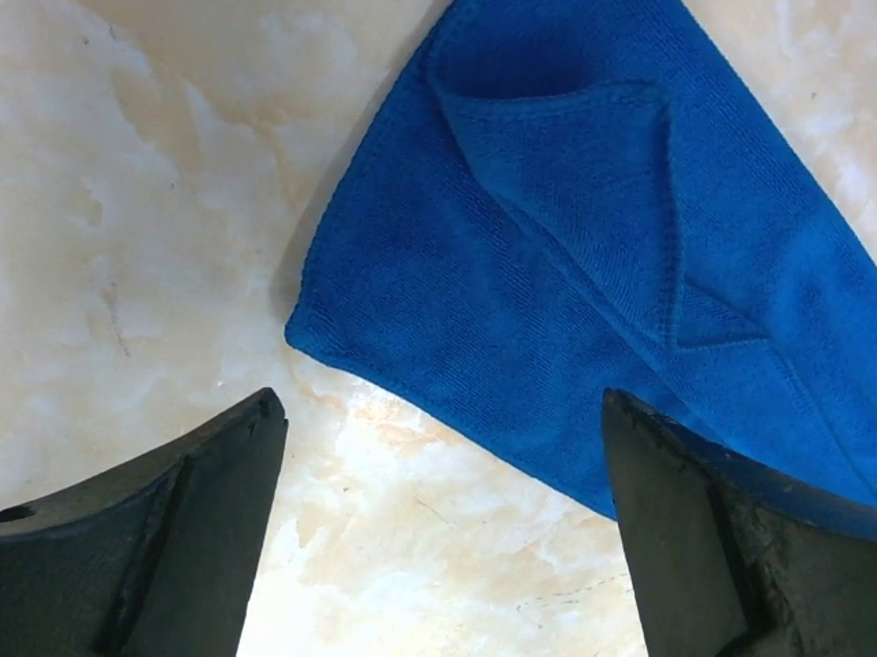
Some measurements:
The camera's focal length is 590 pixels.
The towel @ x=587, y=240 is located 3.4 inches from the end effector's fingertips.
